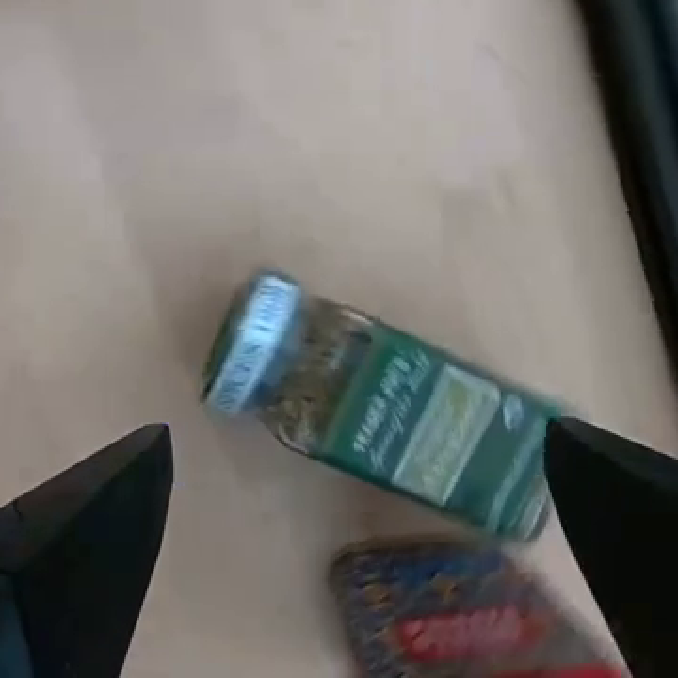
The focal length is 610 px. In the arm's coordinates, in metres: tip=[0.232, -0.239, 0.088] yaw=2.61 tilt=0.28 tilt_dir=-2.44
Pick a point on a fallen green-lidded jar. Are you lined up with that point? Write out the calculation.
Fallen green-lidded jar: at (377, 403)
Spot straight below the gripper: (314, 395)
Error right in the image: about 0.016 m
Error up in the image: about -0.002 m
Image right, in the arm's axes = (cos(yaw), sin(yaw)) = (cos(2.61), sin(2.61)) = (-0.862, 0.507)
Image up, in the arm's axes = (-sin(yaw), cos(yaw)) = (-0.507, -0.862)
Move = error right * image right + error up * image up = 0.016 * (-0.862, 0.507) + (-0.002) * (-0.507, -0.862) = (-0.013, 0.010) m
Target = tip + move = (0.232, -0.239) + (-0.013, 0.010) = (0.219, -0.229) m
Length of the move = sqrt((-0.013)^2 + 0.010^2) = 0.016 m
Lined up (within 0.02 m)? 0.016 < 0.02, so yes
